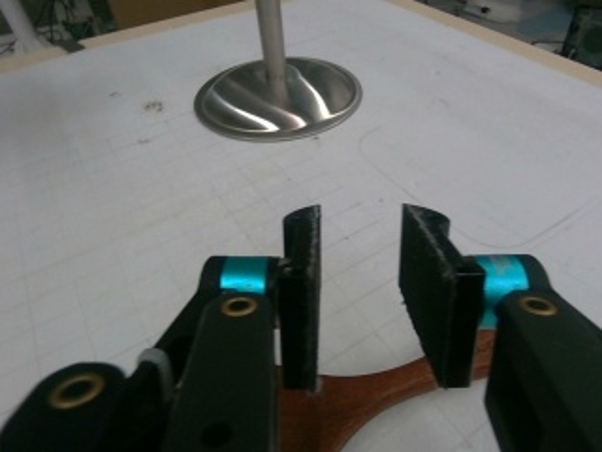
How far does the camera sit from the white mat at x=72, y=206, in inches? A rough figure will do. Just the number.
11
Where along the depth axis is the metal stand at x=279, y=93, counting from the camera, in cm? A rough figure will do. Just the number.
36
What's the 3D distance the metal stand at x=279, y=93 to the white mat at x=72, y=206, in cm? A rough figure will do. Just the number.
19
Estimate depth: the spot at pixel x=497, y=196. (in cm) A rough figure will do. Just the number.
26
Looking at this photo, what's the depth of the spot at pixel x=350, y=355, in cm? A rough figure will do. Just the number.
19
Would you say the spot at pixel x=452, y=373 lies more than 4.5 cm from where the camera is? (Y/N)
Y
